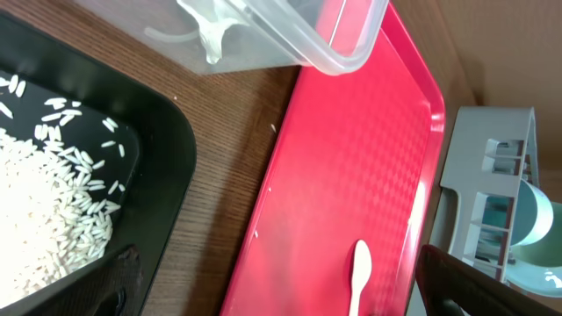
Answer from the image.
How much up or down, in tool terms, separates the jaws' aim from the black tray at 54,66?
Up by 0.06 meters

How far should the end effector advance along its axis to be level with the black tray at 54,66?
0.04 meters

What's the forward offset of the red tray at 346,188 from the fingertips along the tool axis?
0.16 meters

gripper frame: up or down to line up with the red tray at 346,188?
Down

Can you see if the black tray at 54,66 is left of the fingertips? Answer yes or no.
Yes

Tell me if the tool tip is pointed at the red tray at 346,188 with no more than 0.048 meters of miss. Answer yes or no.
No

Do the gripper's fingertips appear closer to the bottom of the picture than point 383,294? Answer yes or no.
No

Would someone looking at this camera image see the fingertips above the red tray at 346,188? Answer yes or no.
No

